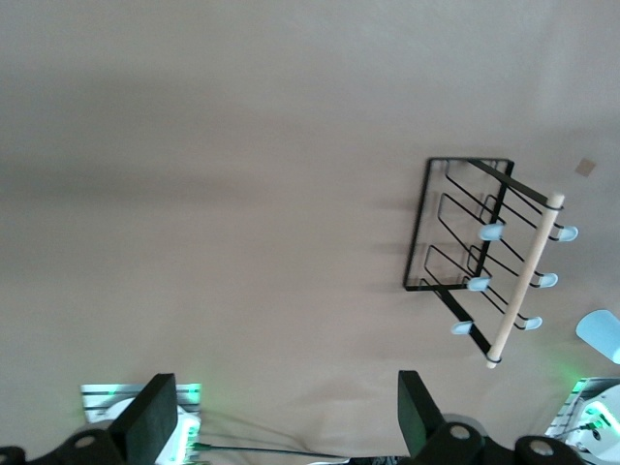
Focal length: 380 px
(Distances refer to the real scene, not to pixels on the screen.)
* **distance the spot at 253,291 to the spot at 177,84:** 31 cm
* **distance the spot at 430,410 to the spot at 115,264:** 53 cm
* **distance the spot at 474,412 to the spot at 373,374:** 30 cm
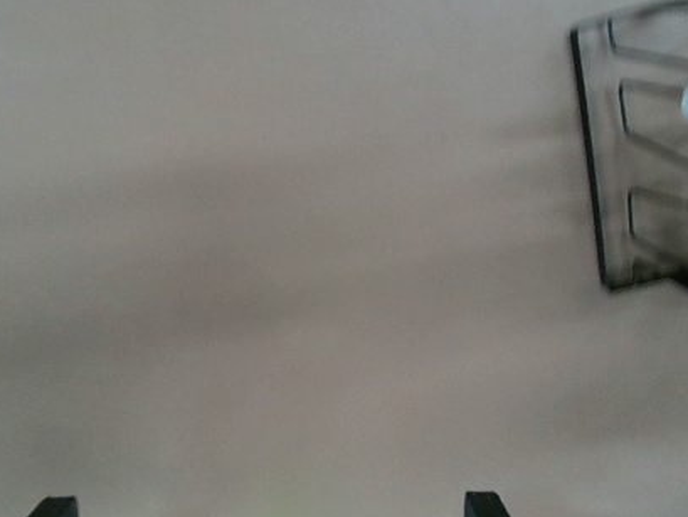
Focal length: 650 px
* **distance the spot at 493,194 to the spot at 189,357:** 30 cm
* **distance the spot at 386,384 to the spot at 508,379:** 11 cm
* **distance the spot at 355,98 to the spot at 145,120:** 17 cm
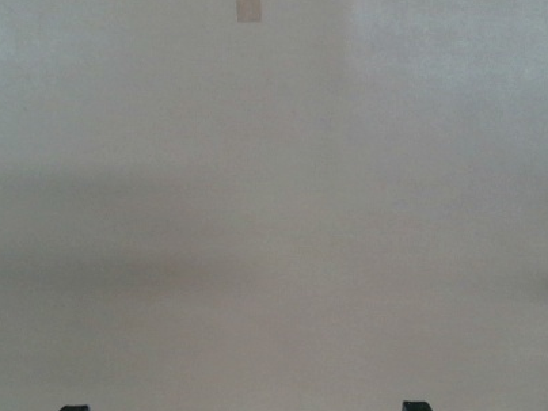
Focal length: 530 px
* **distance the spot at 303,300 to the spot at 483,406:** 25 cm
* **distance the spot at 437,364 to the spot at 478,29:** 36 cm
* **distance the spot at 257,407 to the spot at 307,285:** 16 cm
